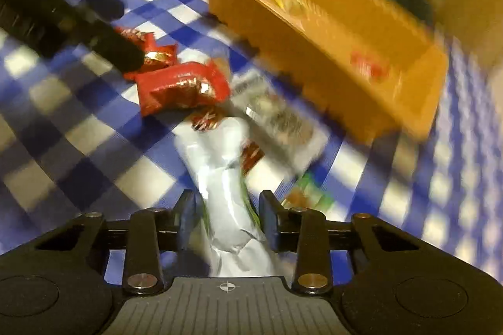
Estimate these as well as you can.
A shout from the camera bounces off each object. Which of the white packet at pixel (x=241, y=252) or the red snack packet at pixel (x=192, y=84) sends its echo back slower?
the red snack packet
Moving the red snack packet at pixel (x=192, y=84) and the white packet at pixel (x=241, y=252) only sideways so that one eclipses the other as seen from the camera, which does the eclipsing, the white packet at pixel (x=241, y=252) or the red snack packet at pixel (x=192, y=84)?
the white packet
